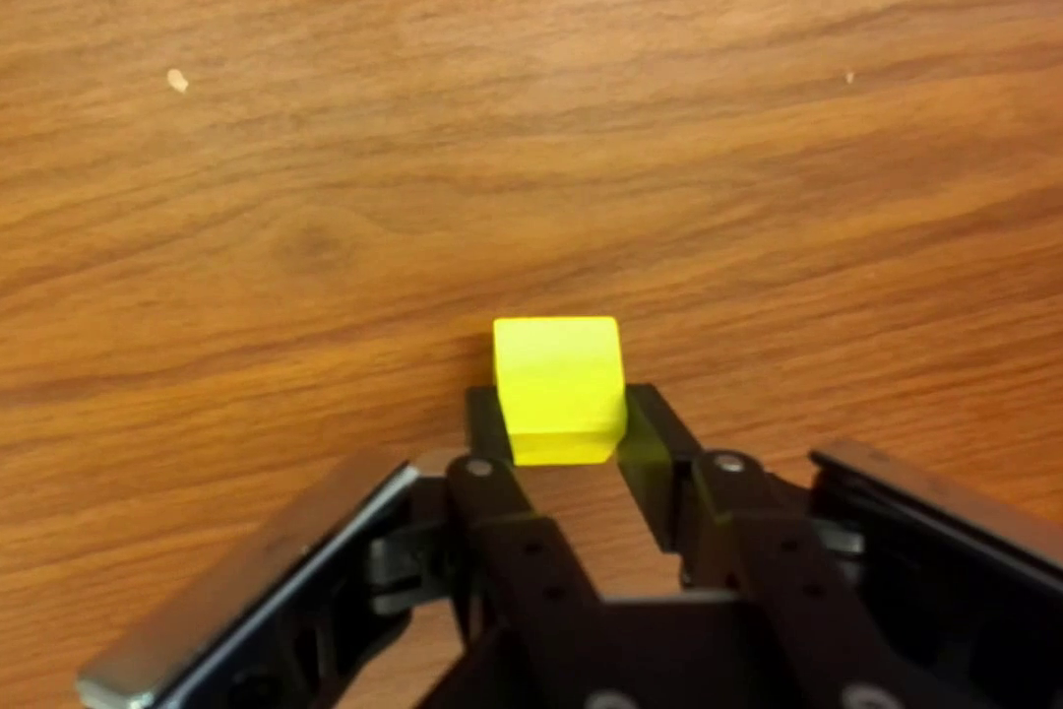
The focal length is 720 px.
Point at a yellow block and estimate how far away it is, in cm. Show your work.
Position in the image: (555, 353)
Endpoints: (559, 318), (562, 464)
Apparent size = √((562 − 559)² + (464 − 318)²) = 146 px
Actual size ≈ 3.4 cm
Distance from the camera = focal length × actual size ÷ apparent size = 720 × 3.4 ÷ 146 = 16.8 cm
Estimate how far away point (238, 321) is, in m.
0.188
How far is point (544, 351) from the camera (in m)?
0.166
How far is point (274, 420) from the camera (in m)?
0.194
